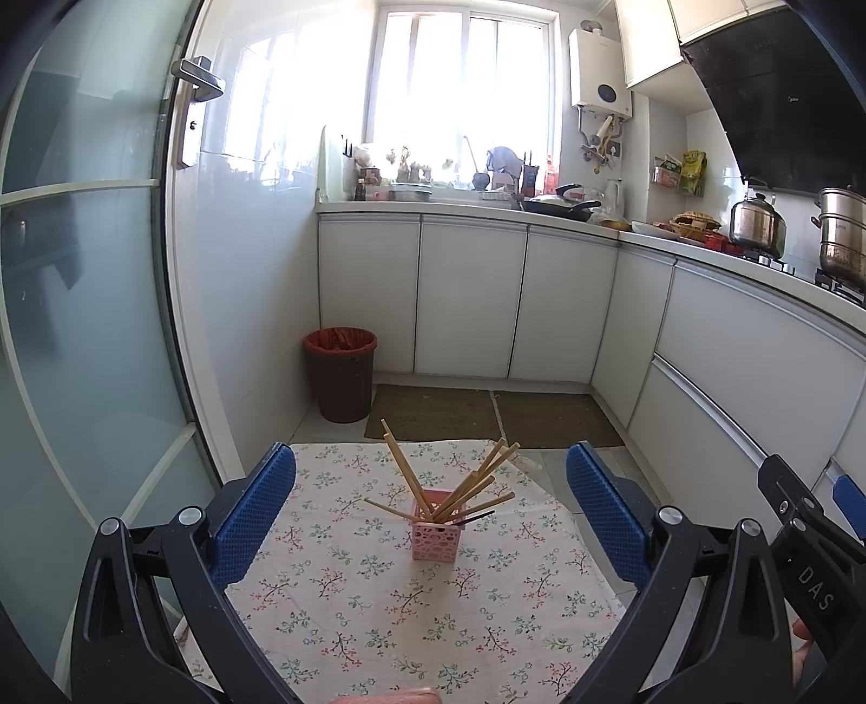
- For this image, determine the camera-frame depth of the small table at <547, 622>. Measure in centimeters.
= 34.1
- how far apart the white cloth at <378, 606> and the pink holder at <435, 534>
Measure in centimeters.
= 14.1
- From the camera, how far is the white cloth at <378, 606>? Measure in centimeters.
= 36.9
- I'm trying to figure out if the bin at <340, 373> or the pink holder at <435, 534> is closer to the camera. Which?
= pink holder
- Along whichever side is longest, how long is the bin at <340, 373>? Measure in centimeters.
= 37.4
